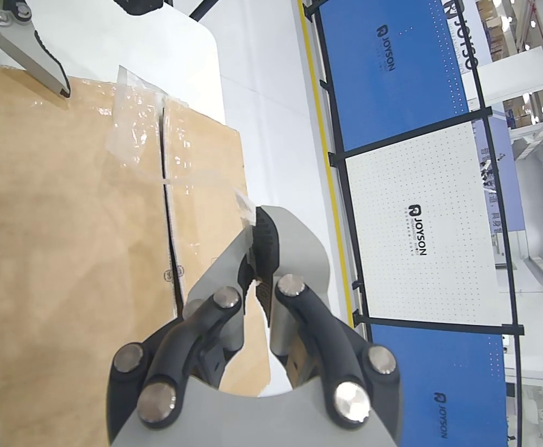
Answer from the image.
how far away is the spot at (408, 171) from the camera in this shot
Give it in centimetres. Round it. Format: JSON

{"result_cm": 212}

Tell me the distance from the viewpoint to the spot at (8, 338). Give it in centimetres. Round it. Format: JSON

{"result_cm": 14}

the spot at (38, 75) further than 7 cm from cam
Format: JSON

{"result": true}

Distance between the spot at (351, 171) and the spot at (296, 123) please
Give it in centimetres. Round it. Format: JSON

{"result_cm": 74}

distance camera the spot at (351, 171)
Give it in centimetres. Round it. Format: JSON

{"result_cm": 242}

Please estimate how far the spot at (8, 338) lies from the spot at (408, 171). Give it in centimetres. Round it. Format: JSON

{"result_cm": 239}

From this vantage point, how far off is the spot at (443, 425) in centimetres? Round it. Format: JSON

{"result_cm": 209}

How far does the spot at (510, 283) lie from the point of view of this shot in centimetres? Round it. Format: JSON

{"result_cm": 179}

